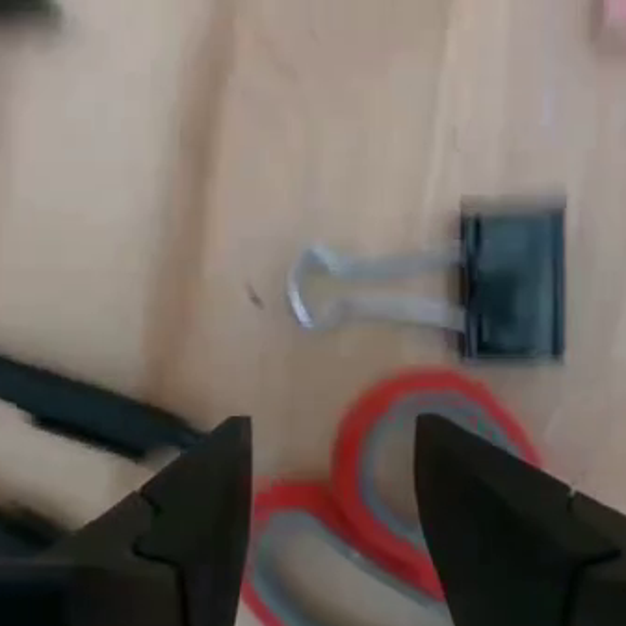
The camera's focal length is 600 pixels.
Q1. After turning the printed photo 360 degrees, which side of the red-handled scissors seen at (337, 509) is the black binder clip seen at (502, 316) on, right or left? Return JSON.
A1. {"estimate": "right"}

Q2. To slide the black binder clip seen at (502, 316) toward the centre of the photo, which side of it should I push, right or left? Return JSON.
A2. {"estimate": "right"}

